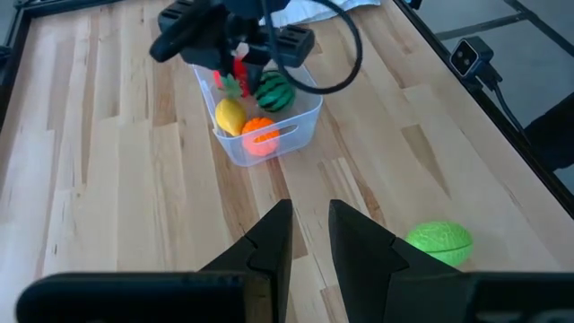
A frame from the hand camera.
- How far is point 308,178 from me, looking through this camera? A rough figure will do.
- 39 centimetres
- How far is point 421,60 from me, looking through this camera? A rough figure will do.
- 49 centimetres
- How far is point 61,21 from me, looking through this camera? A rough figure will do.
- 60 centimetres
- How far is point 300,296 from me, looking through this camera? A rough figure will do.
- 32 centimetres
- How far is point 317,80 from me, looking through this camera? A rough figure will do.
- 48 centimetres
- How far is point 399,54 from me, looking through this camera? A rough figure will do.
- 50 centimetres
